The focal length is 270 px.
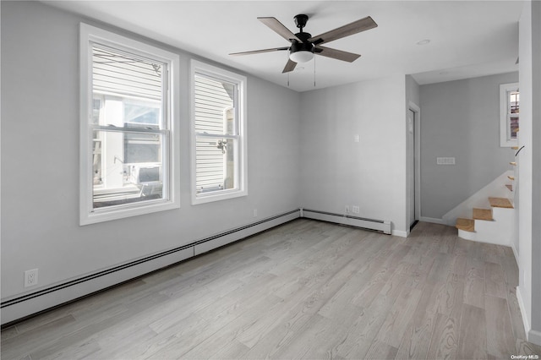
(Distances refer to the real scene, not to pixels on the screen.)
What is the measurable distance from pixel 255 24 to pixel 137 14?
1086 millimetres

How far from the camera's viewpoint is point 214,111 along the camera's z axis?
3.91 metres

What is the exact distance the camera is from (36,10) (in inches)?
89.4

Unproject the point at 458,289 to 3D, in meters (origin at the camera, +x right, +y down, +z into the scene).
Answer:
(1.86, 1.08, 2.71)

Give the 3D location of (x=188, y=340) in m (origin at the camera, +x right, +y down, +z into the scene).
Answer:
(-0.59, 1.16, 1.98)

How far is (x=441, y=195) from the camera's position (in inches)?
202

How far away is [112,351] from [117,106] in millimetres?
2227

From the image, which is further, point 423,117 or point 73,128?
point 423,117

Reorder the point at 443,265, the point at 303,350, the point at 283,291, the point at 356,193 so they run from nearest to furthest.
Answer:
the point at 303,350
the point at 283,291
the point at 443,265
the point at 356,193

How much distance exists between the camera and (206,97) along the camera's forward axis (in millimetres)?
3787

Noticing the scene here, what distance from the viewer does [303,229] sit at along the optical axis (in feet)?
16.0

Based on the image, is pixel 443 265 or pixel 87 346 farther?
pixel 443 265

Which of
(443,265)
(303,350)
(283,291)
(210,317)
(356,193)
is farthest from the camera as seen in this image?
(356,193)

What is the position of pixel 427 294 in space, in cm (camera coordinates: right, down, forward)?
(150, 109, 262)

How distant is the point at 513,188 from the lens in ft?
13.6

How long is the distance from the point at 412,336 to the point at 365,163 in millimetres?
3233

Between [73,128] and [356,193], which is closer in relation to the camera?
[73,128]

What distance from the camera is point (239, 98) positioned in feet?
14.1

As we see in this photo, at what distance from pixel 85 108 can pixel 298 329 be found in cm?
268

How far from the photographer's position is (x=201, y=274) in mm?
3088

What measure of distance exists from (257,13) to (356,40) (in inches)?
47.1

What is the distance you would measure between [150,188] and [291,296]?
6.51 feet

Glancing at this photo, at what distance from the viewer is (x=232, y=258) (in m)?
3.56
